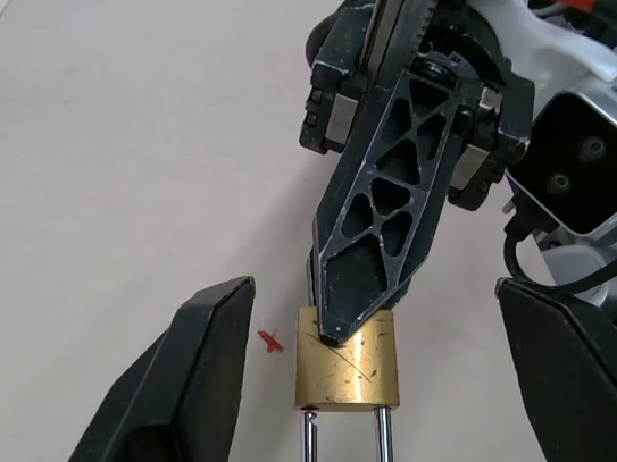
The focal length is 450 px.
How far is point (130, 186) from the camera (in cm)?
26.5
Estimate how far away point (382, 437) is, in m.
0.09
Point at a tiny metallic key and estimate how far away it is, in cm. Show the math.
Location: (350, 377)
Edge pixels: (303, 416), (389, 416)
Size in pixels = 389 − 303 = 86 px
True size ≈ 1.8 cm
Depth = focal length × true size ÷ size in pixels = 450 × 1.8 ÷ 86 = 9.4 cm
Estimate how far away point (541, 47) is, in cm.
13.0
